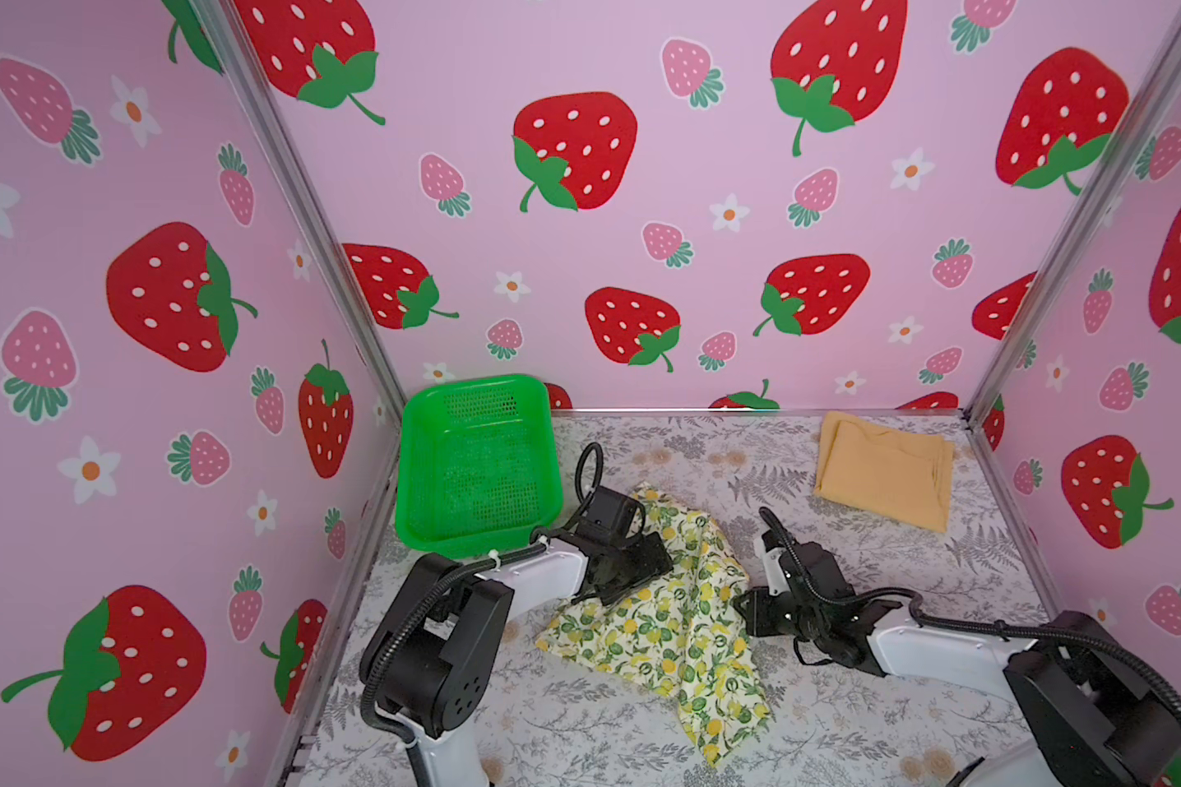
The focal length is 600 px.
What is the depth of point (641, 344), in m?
1.151
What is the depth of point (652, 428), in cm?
122.3
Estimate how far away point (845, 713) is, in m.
0.860
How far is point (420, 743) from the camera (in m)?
0.542
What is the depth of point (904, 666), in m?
0.629
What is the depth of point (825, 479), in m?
1.106
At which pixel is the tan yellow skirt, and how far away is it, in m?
(907, 476), 1.122 m
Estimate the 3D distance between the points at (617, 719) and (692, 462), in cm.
49.9
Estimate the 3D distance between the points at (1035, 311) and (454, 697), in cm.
111.0
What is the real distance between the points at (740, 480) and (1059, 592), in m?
0.578
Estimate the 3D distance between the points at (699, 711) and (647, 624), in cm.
15.5
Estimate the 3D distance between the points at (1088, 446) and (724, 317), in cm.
63.2
